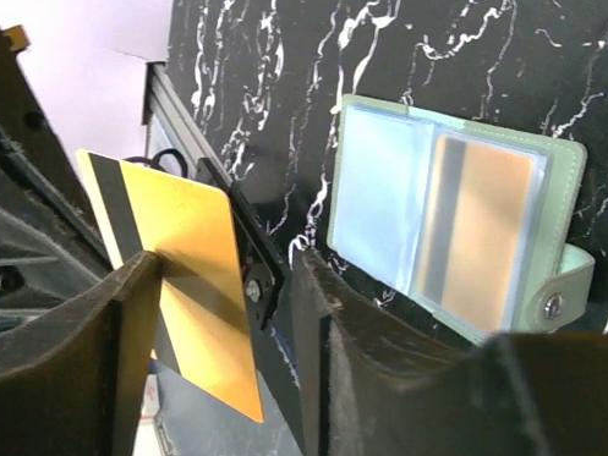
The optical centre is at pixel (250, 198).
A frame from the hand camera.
Determine the 3D coordinates of the protruding card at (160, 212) in the camera frame, defined as x right, y down, z forward, and express them in millimetres.
Answer:
(-23, 3, 137)
